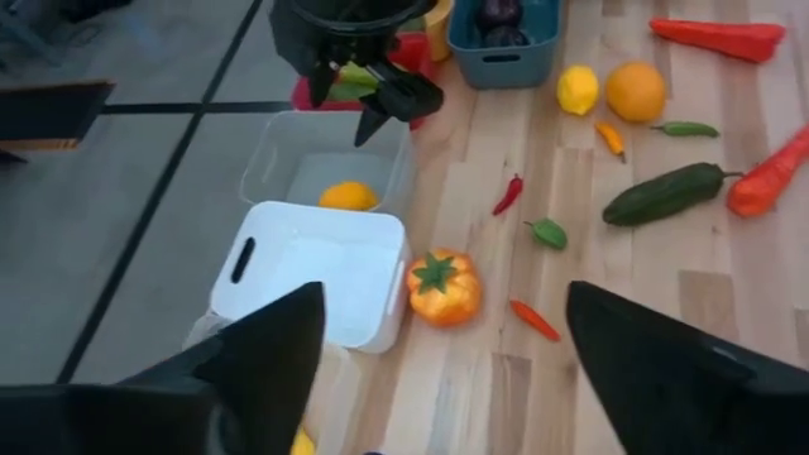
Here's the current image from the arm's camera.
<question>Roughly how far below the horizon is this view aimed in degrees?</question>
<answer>~59 degrees.</answer>
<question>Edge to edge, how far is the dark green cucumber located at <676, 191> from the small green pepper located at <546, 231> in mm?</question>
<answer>~40 mm.</answer>
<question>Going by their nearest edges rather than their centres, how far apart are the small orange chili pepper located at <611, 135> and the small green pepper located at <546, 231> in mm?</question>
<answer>~122 mm.</answer>
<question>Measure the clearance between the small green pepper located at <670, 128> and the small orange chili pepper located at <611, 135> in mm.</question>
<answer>~35 mm.</answer>
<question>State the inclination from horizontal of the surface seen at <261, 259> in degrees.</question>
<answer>~83 degrees.</answer>
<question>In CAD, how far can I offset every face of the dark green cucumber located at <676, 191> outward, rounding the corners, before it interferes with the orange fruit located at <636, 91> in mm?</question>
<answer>~80 mm.</answer>
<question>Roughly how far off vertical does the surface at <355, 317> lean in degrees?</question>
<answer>~90 degrees.</answer>
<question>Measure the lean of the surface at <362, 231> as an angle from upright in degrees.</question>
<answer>~4 degrees.</answer>
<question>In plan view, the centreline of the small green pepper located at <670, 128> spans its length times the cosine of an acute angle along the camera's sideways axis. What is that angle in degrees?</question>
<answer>~15 degrees.</answer>
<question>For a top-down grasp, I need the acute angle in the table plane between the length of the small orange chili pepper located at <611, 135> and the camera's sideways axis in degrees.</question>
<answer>~72 degrees.</answer>
